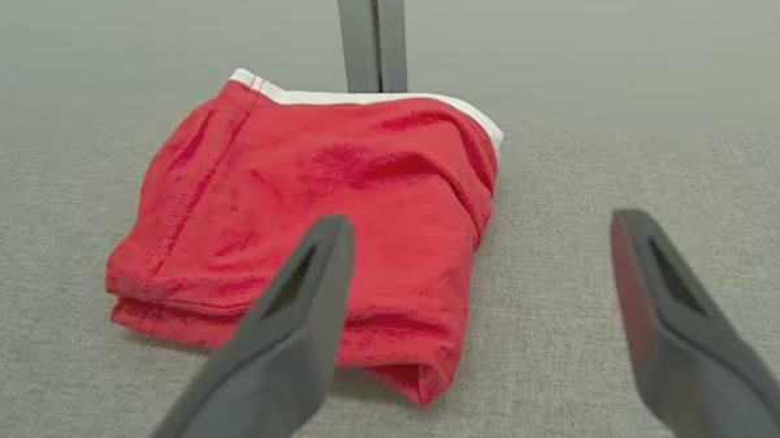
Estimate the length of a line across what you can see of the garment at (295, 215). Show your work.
Physical size ≈ 14.2 cm
Opposite edges: (146, 177), (472, 260)
Apparent size = √((472 - 146)² + (260 - 177)²) = 336 px
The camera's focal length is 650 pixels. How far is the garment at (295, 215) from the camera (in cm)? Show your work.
Depth = focal length · physical size / apparent size = 650 · 14.2 / 336 = 27.5 cm
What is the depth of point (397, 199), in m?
0.282
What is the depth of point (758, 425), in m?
0.068
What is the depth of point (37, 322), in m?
0.267
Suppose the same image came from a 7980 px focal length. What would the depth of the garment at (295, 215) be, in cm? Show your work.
Depth = focal length · physical size / apparent size = 7980 · 14.2 / 336 = 337.2 cm
